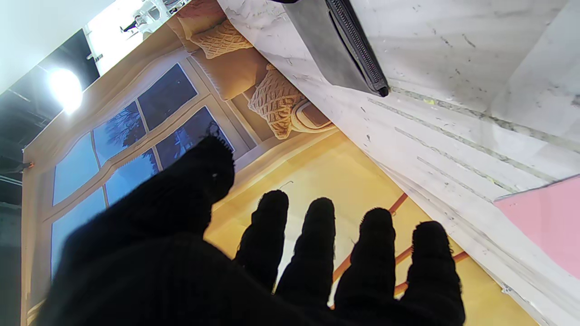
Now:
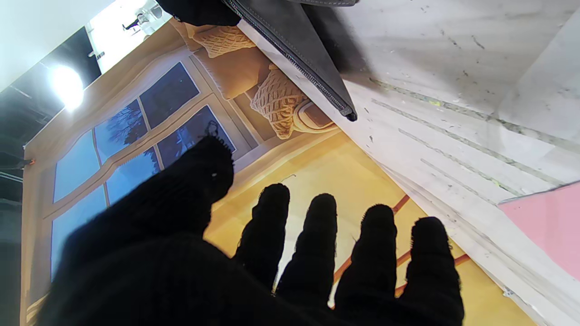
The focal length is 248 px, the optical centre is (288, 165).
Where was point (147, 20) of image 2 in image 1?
[144, 21]
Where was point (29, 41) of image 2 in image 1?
[27, 45]
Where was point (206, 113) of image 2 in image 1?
[204, 114]
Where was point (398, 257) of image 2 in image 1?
[397, 257]
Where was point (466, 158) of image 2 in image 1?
[461, 155]
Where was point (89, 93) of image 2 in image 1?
[88, 95]
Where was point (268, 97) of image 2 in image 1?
[266, 97]
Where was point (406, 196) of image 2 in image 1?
[404, 195]
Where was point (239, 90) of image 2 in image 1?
[236, 91]
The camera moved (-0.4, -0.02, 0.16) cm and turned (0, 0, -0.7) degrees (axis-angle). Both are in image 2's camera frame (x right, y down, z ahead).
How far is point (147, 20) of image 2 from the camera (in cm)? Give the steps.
Same point in image 1: (144, 21)
Lens distortion: small
Corrected for the turn = (144, 21) rotated by (0, 0, 0.7) degrees = (146, 19)
Shift in x = 146 - 147 = -1 px, too small to triangulate
Depth by eye ~ 220.3 cm
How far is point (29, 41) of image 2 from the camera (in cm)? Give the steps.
Same point in image 1: (27, 45)
Lens distortion: too large to triangulate
Depth by eye ~ 87.0 cm
